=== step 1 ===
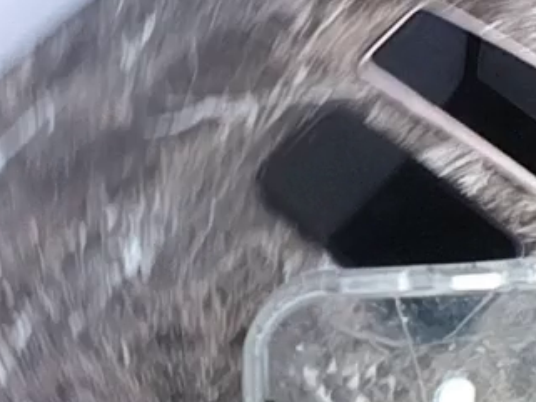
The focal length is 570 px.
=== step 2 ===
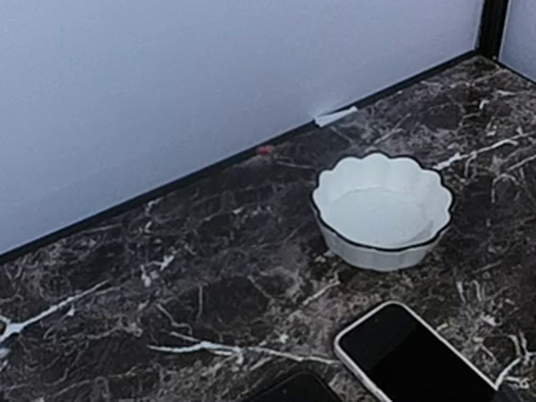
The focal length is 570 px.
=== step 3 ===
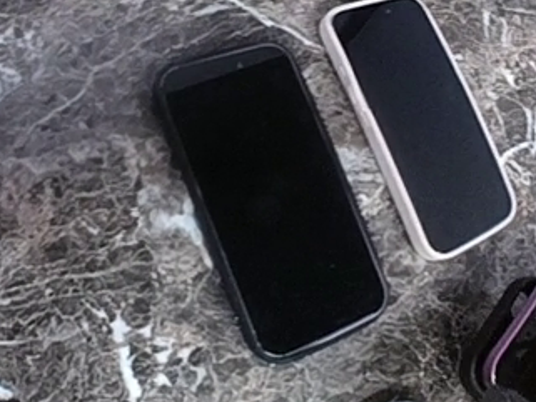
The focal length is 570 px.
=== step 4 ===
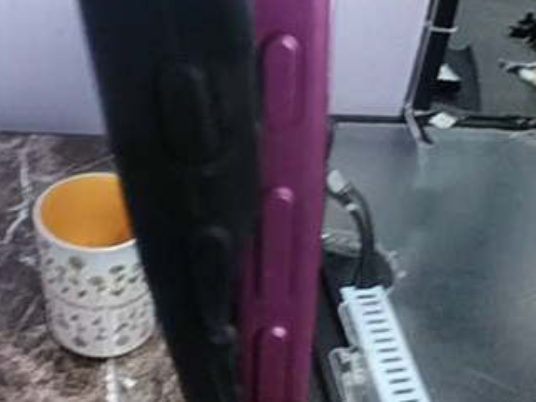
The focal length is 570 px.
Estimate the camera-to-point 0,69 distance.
About 678 millimetres.

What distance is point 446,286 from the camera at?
About 546 millimetres.

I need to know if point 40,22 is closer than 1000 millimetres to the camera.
Yep.

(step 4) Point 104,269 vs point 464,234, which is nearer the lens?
Point 104,269.

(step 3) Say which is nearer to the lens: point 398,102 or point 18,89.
Point 18,89.

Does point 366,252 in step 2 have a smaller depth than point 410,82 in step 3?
Nope.

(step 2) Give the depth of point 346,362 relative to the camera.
About 453 millimetres.

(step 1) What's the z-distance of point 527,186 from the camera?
About 304 millimetres.

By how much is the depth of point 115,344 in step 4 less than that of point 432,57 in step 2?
417 millimetres.

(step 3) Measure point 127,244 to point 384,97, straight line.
About 155 millimetres.

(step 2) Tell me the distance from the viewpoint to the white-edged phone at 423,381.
About 431 millimetres.

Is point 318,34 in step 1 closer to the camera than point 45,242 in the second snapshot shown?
Yep.

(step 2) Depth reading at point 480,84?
About 776 millimetres.

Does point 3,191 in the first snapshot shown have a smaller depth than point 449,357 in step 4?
Yep.

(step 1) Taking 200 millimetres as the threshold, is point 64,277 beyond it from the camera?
Yep.

